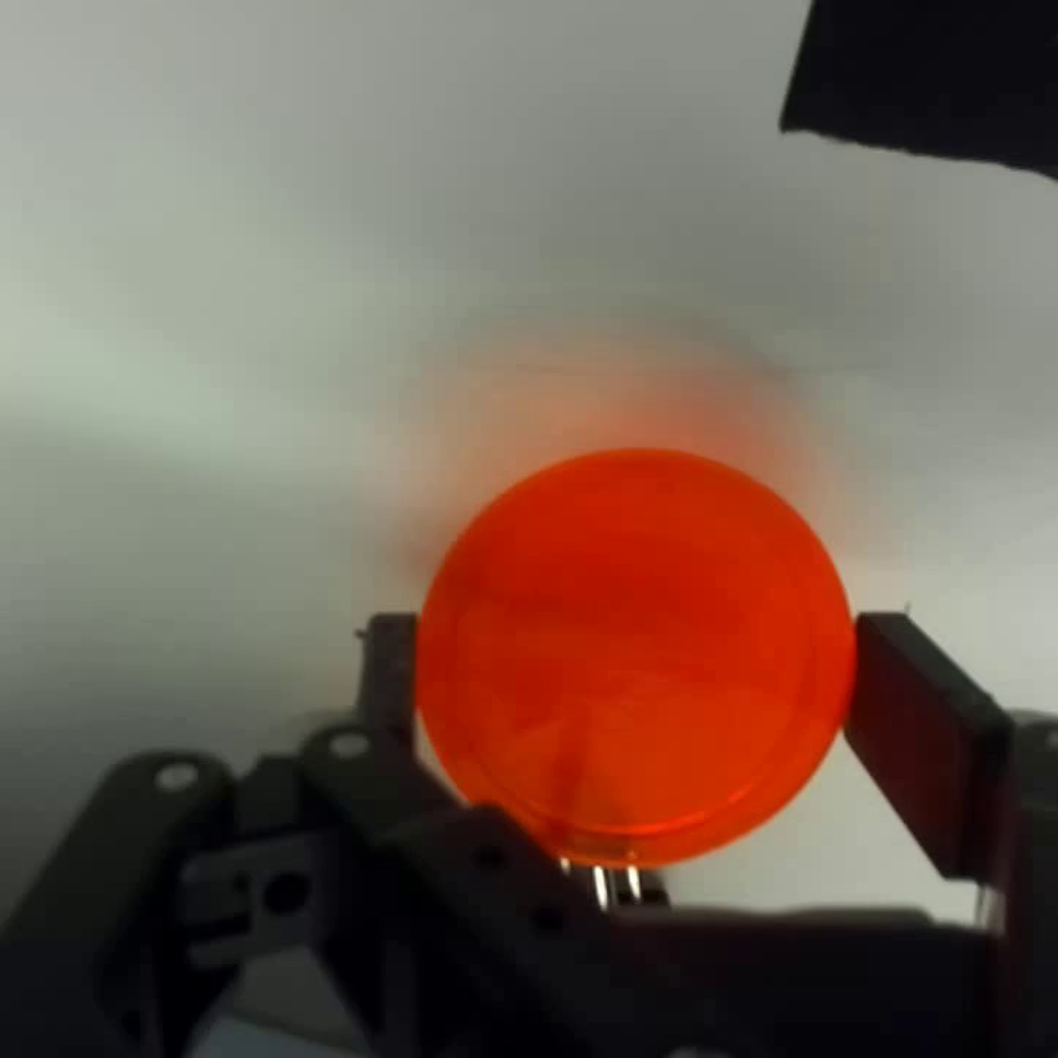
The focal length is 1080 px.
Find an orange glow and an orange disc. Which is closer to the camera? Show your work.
Orange glow: at (628, 385), depth ≈ 18.2 cm
Orange disc: at (635, 648), depth ≈ 15.9 cm
Depths: 15.9 < 18.2
Closer to the camera: orange disc
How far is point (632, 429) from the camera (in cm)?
18.5
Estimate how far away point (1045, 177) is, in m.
0.164
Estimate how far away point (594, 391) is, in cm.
18.3
